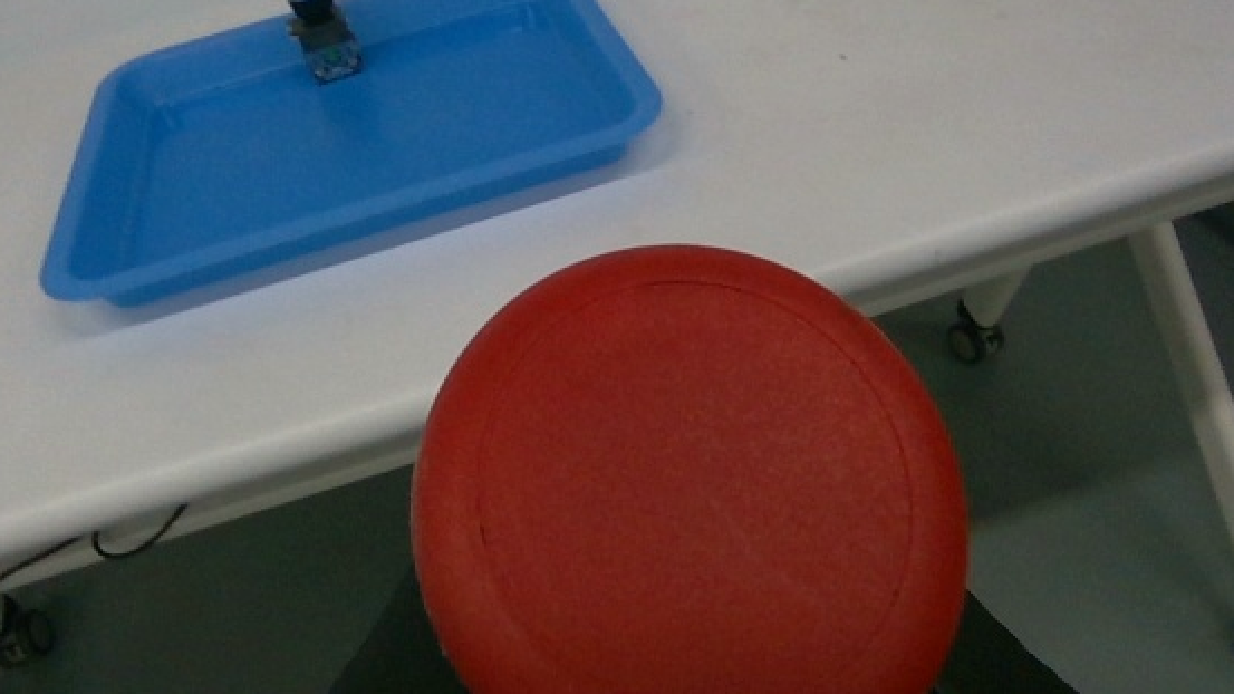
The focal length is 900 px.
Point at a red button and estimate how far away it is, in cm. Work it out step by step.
Location: (692, 507)
Edge pixels: (411, 506), (965, 506)
Apparent span = 965 - 411 = 554 px
True span ≈ 4.0 cm
Distance = focal length × true span / apparent span = 900 × 4.0 / 554 = 6.5 cm
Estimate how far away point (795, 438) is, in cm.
6.5
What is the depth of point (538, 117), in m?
0.530
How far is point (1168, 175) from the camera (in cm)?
42.3
